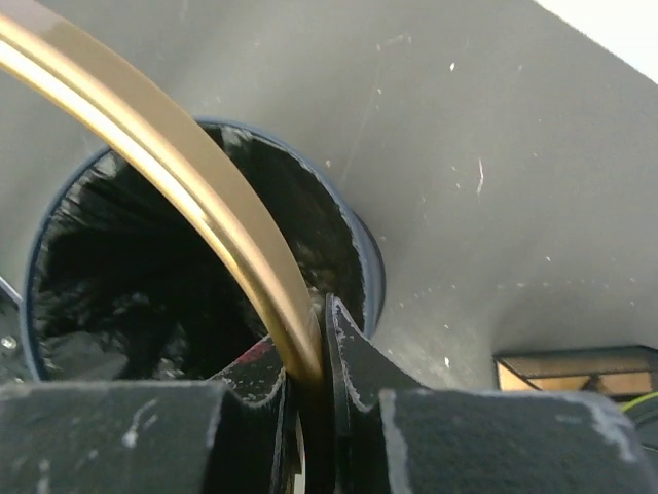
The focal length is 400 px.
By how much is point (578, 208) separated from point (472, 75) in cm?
19.7

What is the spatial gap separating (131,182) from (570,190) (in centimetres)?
44.9

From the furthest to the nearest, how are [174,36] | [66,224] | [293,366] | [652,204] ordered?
1. [174,36]
2. [652,204]
3. [66,224]
4. [293,366]

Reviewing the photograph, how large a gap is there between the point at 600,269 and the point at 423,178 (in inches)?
8.75

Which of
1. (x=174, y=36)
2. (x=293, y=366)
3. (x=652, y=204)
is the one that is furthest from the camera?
(x=174, y=36)

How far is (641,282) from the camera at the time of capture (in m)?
0.440

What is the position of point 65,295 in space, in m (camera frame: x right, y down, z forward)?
(-0.188, 0.032, 0.284)

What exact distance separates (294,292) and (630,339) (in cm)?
49.3

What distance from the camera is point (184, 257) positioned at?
14.66 inches

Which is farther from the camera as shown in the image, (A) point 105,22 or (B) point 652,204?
(A) point 105,22

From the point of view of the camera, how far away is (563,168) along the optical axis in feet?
1.498

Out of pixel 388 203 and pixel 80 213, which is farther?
pixel 388 203

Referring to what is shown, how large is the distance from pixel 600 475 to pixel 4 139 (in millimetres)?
733

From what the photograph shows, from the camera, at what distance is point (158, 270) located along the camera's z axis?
1.163 ft

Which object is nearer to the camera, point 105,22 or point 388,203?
point 388,203

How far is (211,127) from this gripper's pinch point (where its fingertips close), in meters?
0.149

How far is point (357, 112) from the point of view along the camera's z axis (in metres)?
0.492

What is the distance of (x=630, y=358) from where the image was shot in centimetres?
41.7

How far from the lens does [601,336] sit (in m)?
0.443

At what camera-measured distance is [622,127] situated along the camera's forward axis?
449 millimetres

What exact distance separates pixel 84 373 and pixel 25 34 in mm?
269

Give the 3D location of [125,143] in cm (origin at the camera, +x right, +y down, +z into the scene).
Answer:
(-3.7, -1.9, 7.2)

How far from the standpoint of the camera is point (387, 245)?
481mm

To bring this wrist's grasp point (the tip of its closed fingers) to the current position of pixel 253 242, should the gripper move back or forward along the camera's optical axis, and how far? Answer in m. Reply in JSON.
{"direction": "back", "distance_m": 0.067}

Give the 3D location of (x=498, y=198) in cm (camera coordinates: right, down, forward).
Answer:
(19.6, -6.1, 46.5)

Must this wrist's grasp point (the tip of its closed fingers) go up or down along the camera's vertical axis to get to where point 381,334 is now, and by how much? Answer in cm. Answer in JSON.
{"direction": "down", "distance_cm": 8.0}

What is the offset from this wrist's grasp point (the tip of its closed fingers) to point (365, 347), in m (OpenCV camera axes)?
(0.012, 0.003, -0.052)
